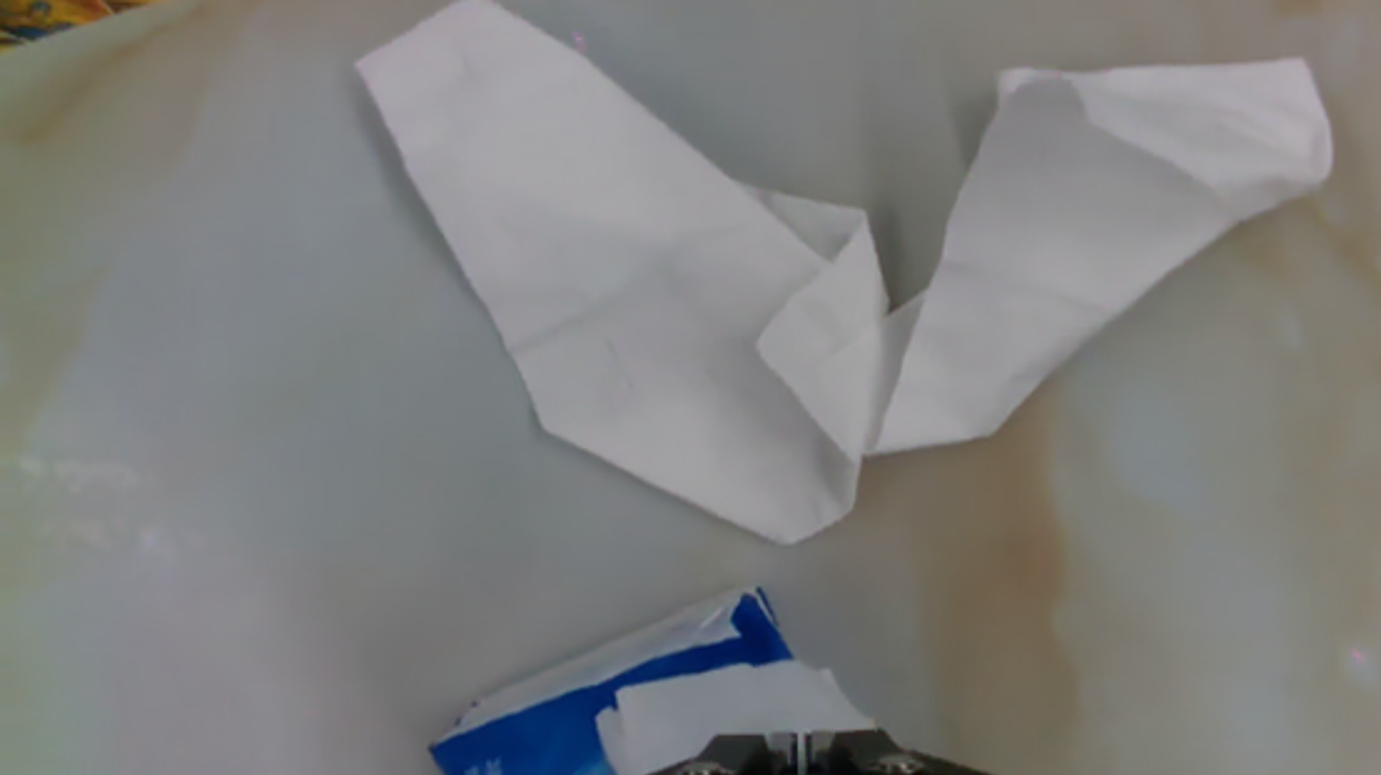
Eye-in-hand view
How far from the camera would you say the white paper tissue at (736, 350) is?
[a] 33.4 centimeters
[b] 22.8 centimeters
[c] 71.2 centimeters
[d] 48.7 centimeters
[a]
